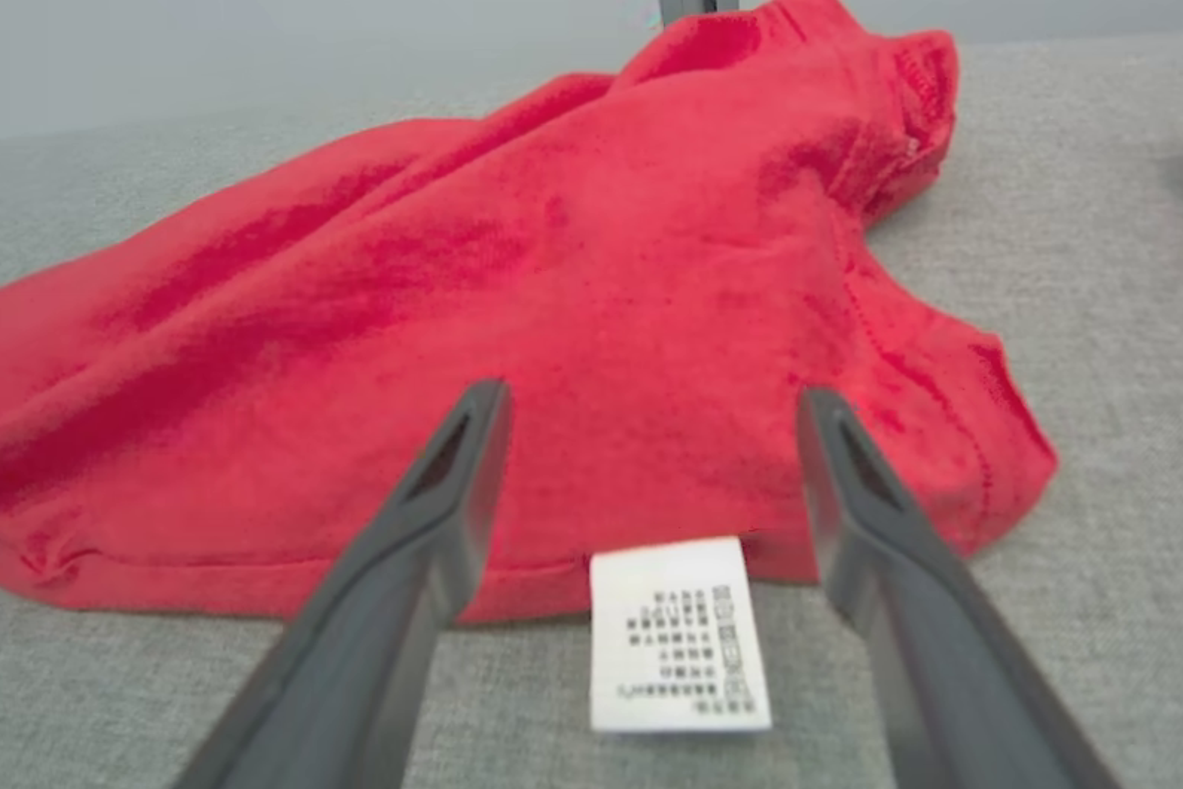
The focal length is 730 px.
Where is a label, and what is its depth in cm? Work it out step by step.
Location: (680, 636)
Edges: (680, 544), (680, 731)
Apparent span = 731 − 544 = 187 px
True span ≈ 2.9 cm
Depth = focal length × true span / apparent span = 730 × 2.9 / 187 = 11.3 cm
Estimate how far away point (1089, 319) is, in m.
0.17
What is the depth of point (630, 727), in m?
0.11
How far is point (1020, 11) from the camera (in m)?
0.55
